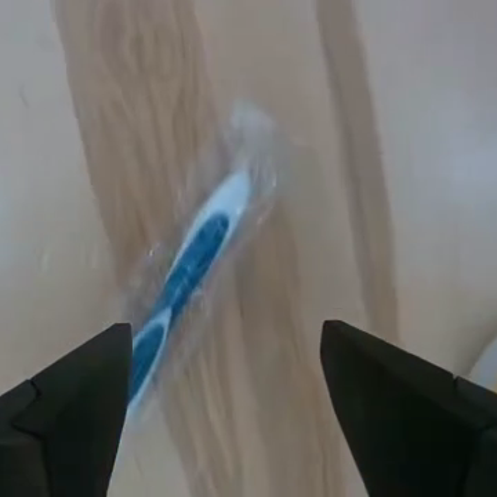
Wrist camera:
> Determine how far the end effector tips are from the blue-and-white toothbrush. Answer in centimetres.
about 6.6 cm
